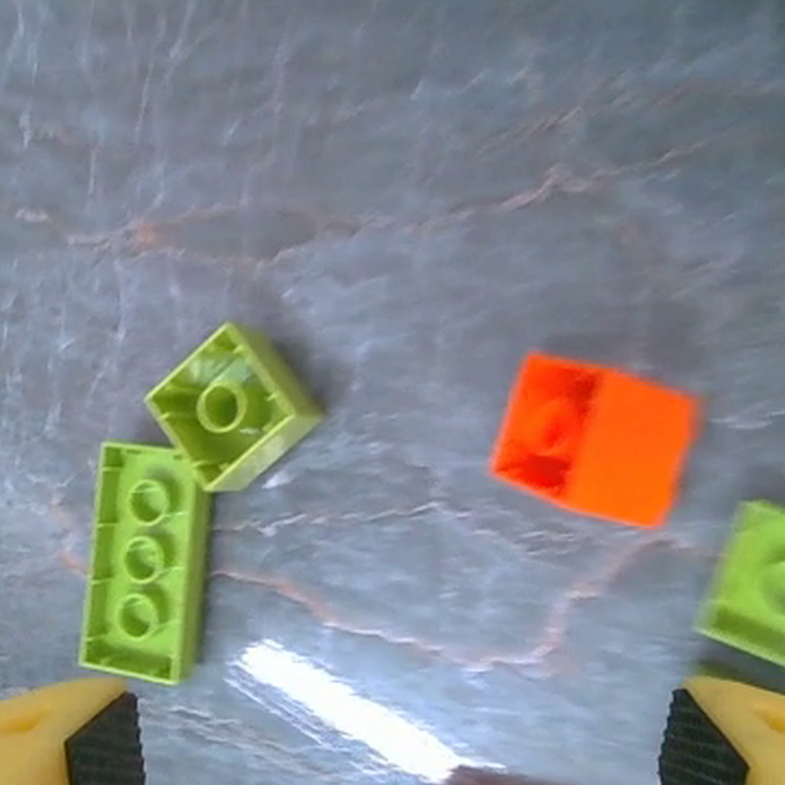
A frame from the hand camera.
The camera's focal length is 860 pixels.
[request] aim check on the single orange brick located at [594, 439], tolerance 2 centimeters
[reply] No.
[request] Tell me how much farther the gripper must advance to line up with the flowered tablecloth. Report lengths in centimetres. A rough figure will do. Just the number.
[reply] Flowered tablecloth not found.
